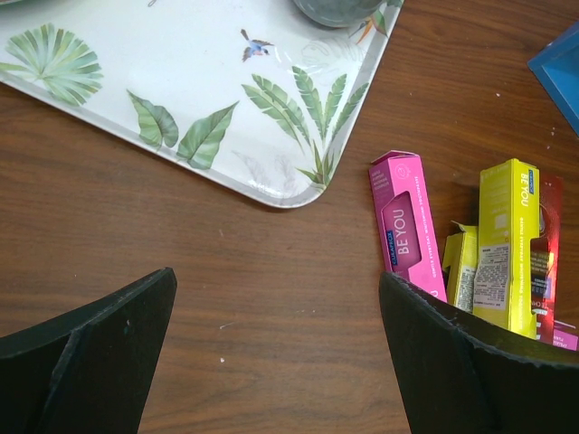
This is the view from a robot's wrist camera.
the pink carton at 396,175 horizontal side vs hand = right
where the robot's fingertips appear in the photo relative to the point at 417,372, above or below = above
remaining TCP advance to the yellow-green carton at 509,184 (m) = 0.136
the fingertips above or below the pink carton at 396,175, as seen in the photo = below
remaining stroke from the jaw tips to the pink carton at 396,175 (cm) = 14.9
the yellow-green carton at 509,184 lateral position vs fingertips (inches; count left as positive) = -7.4
